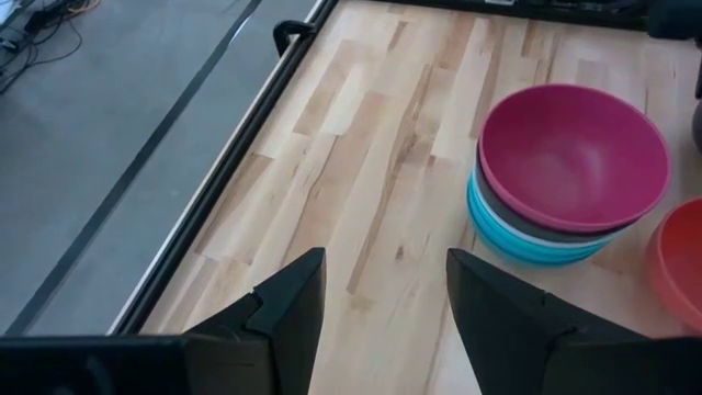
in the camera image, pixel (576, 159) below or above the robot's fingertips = above
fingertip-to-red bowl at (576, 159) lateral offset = right: 22.2 cm
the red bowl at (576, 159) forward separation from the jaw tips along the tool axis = 26.7 cm
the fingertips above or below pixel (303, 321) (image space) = above
